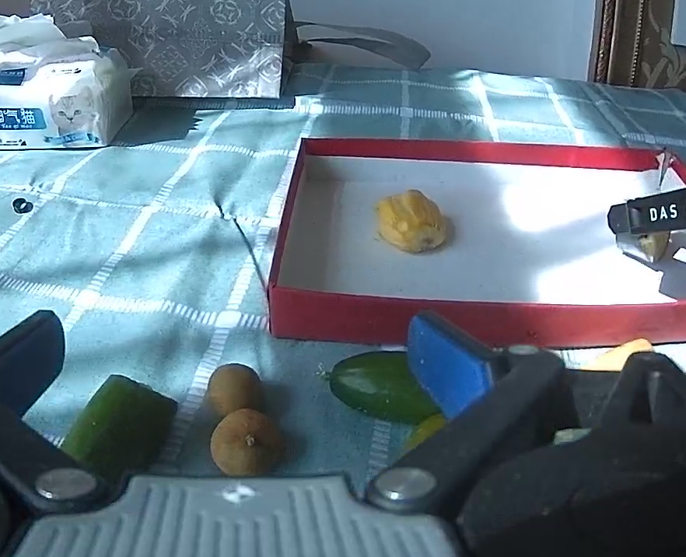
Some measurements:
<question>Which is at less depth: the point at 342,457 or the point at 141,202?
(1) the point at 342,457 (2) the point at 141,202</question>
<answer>1</answer>
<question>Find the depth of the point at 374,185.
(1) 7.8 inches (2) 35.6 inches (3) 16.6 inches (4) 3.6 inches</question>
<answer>3</answer>
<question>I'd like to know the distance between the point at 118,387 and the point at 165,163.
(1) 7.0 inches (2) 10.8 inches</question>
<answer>2</answer>
